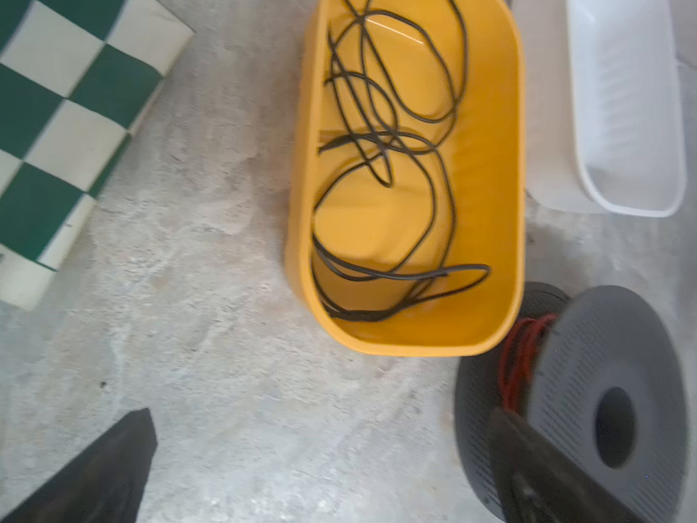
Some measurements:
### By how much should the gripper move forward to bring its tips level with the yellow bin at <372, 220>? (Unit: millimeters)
Looks like 183 mm.

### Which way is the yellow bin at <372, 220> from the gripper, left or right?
Right for the yellow bin at <372, 220>.

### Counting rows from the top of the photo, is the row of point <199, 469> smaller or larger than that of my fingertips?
The row number is larger for point <199, 469>.

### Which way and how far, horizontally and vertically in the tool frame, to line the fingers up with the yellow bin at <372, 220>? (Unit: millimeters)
Go 42 mm right and 34 mm down.

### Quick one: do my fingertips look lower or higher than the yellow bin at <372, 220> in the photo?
In the photo, the fingertips appear lower than the yellow bin at <372, 220>.

